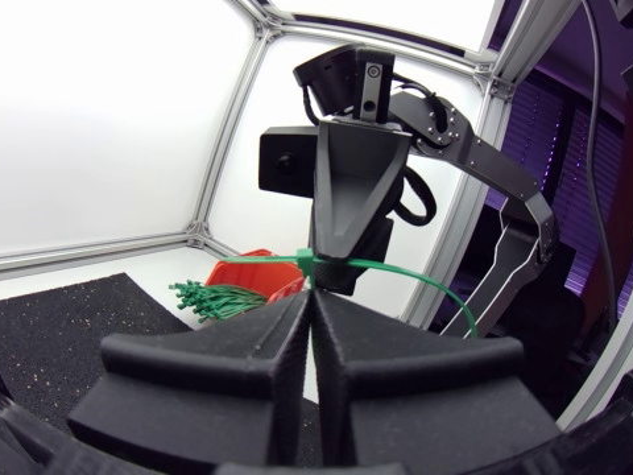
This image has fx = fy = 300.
- What's the distance from my viewpoint to the red box at column 253, row 272?
A) 1053 millimetres B) 1495 millimetres C) 2122 millimetres D) 742 millimetres
- D
- Can you tell how far the spot at column 293, row 99 is from the camera?
A) 419 millimetres B) 815 millimetres
- B
- distance the red box at column 253, row 272 and the spot at column 496, row 277
A) 563 millimetres B) 377 millimetres
- A
- Of the two, the spot at column 521, row 110 and the spot at column 145, row 318, which one is farther back?
A) the spot at column 521, row 110 B) the spot at column 145, row 318
- A
- How far from the camera would you say the spot at column 496, row 277 is?
A) 2349 millimetres B) 651 millimetres C) 1236 millimetres D) 342 millimetres
- D
- Which one is closer to the lens, the spot at column 152, row 182 or the spot at column 103, row 202, in this image?
A) the spot at column 103, row 202 B) the spot at column 152, row 182
- A
- Report the depth value at the spot at column 264, row 290.
A) 750 millimetres B) 1133 millimetres
- A
